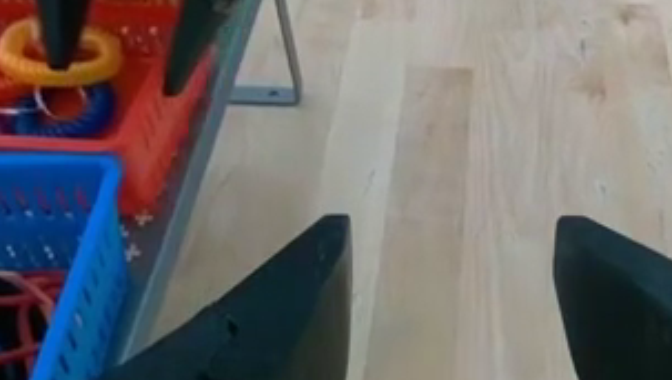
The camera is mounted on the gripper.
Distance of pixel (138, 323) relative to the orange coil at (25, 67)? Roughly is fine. They're about 13 cm apart.
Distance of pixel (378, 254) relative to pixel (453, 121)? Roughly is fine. They're about 11 cm apart.
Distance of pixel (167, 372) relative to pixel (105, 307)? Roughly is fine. They're about 19 cm apart.
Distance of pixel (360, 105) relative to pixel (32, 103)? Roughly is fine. They're about 23 cm apart.
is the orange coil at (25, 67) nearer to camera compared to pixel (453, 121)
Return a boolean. True
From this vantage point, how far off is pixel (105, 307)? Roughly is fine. I'd estimate 24 cm.
